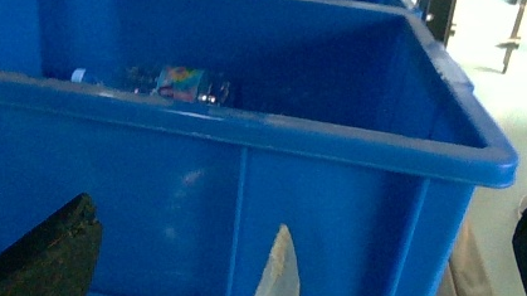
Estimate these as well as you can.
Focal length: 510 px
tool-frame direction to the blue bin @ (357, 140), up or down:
down
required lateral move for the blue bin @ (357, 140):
right
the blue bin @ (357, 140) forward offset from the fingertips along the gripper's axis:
142 millimeters
